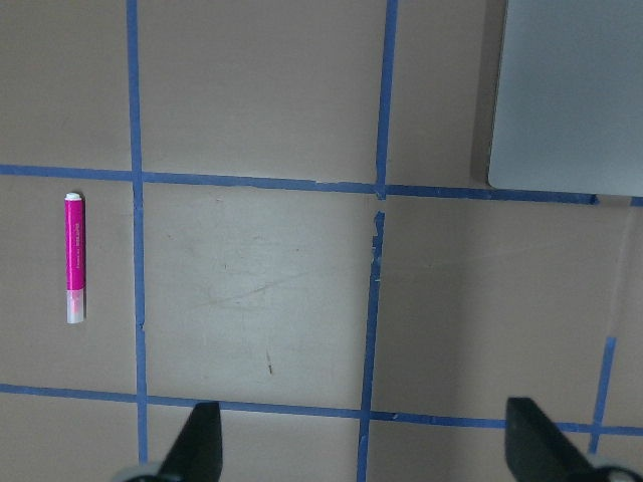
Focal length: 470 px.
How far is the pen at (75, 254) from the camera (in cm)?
49.9
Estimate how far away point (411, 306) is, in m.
0.474
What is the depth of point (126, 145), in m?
0.457
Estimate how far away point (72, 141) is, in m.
0.459
